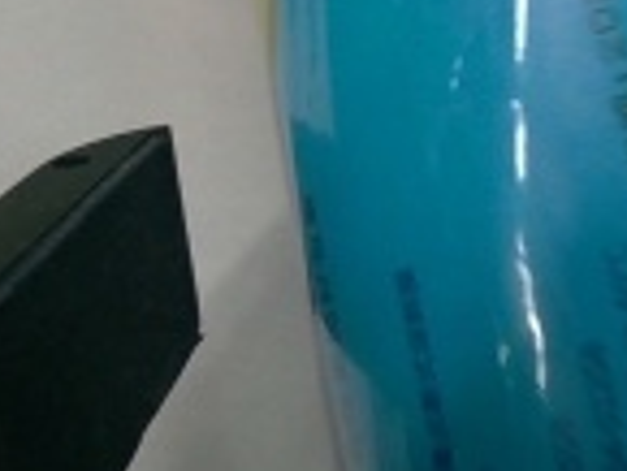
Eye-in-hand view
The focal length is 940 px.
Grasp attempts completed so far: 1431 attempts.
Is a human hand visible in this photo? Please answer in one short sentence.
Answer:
No, there is no human hand visible in this photo.
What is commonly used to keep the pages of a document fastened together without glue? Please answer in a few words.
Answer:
A staple or paper clip.
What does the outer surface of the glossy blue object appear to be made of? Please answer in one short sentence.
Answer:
It appears to be made of smooth, shiny plastic.
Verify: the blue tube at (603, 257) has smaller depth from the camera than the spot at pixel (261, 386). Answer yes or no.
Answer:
Yes.
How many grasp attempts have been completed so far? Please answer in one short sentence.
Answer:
So far, 1431 grasp attempts have been completed.
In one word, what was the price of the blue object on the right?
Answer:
Unknown.
